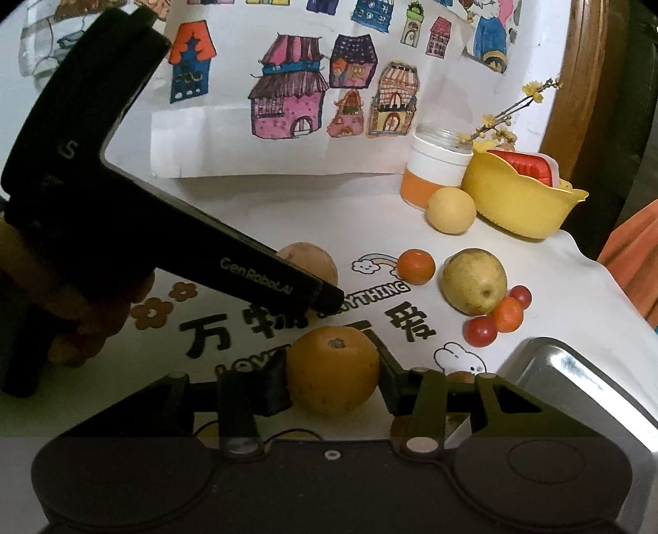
**Question:** So how far away from us is the spot at (451,265) in this picture?
**Answer:** The depth is 9.0 inches.

**Question:** I need to know which is nearer the camera, the spot at (397,215) or the spot at (332,429).
**Answer:** The spot at (332,429) is nearer.

**Question:** the spot at (288,496) vs the spot at (286,330), which is further away
**Answer:** The spot at (286,330), it's more distant.

